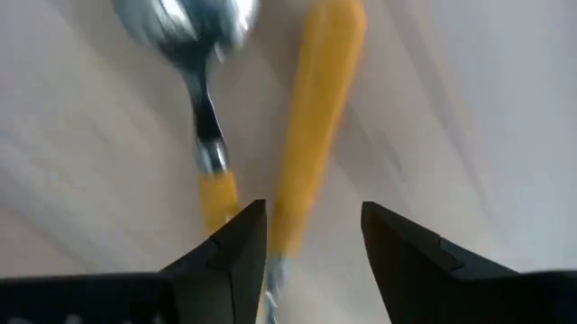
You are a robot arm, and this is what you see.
How far must the end effector travel sideways and vertically to aim directly at the spoon near [195, 30]?
Answer: Left 4.0 cm; up 6.2 cm
